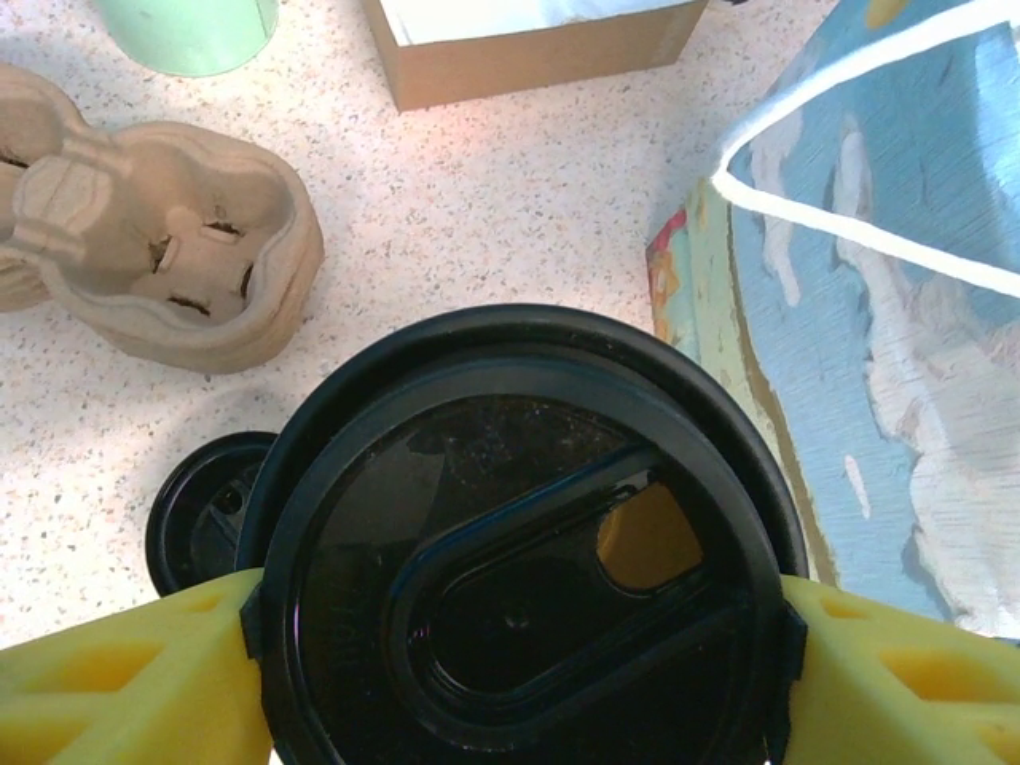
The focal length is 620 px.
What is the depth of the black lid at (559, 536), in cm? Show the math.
True size ≈ 6.4 cm
Edge pixels: (272, 538), (766, 535)
Size in the image = √((766 - 272)² + (538 - 535)²) = 494 px
Depth = focal length × true size / size in the image = 620 × 6.4 / 494 = 8.0 cm
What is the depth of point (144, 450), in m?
0.33
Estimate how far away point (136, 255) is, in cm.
30.2
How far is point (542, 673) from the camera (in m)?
0.09
